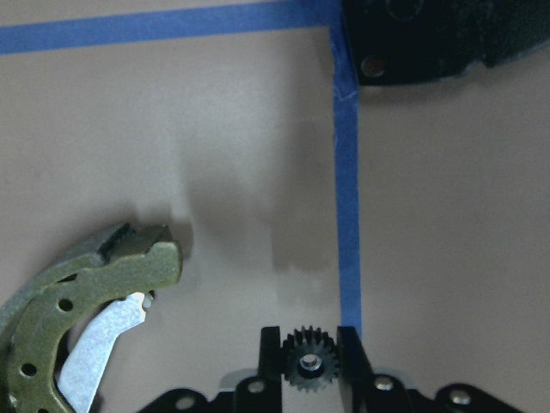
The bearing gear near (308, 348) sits 0.012 m from the gripper's fingertips.
